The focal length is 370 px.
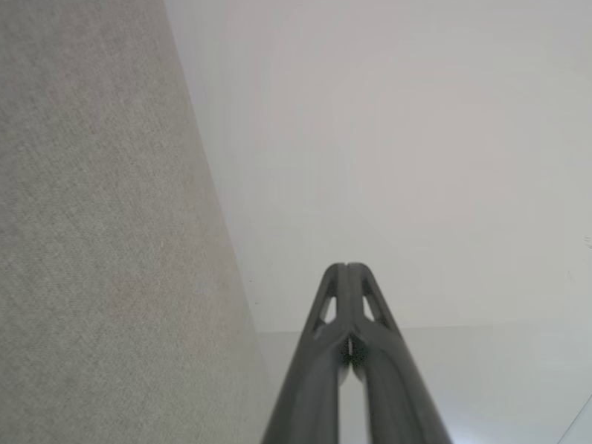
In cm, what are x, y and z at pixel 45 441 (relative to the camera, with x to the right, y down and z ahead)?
(-12.3, 10.8, 19.1)

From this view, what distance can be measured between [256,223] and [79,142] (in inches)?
19.96

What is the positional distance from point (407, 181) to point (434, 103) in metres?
0.140

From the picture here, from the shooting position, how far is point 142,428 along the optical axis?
266mm

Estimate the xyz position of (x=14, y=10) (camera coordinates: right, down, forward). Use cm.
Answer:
(-13.1, -9.8, 17.9)

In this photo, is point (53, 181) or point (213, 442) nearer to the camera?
point (53, 181)

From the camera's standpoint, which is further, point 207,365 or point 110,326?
point 207,365

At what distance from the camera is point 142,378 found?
0.878 feet

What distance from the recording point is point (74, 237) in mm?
211

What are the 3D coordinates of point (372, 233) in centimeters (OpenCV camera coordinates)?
(14.4, 2.1, 69.5)

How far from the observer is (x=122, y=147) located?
0.844 feet

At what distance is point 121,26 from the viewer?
26.5cm

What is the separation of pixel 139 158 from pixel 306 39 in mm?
342

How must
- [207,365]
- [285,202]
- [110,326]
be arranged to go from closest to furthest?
[110,326] < [207,365] < [285,202]

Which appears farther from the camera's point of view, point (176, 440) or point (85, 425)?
point (176, 440)

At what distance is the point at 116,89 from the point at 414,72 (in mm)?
405

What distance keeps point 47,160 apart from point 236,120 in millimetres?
424

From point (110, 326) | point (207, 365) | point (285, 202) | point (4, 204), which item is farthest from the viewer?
point (285, 202)

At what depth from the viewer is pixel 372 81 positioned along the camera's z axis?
0.530 m

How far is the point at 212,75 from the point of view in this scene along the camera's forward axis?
1.829 ft

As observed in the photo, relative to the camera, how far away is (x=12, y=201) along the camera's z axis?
175 mm

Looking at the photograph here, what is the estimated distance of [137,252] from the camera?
268 mm

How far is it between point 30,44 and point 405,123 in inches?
18.89
